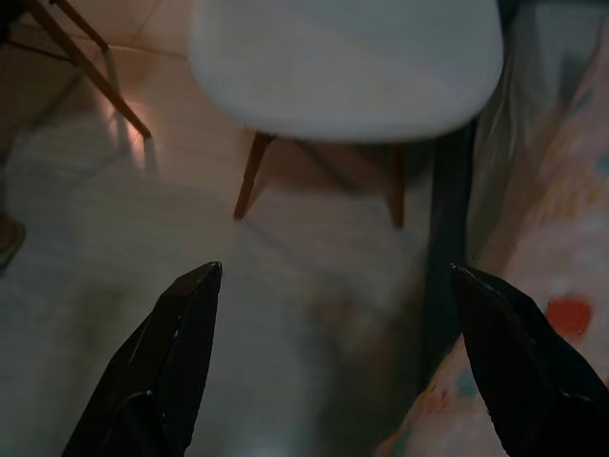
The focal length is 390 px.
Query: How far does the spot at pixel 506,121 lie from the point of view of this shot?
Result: Roughly 57.9 cm from the viewpoint.
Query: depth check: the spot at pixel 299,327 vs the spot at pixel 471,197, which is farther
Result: The spot at pixel 299,327, by depth.
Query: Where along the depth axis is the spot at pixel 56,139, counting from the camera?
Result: It's roughly 100.5 cm from the lens.
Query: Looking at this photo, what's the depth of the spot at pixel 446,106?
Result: Somewhere near 48.8 cm.
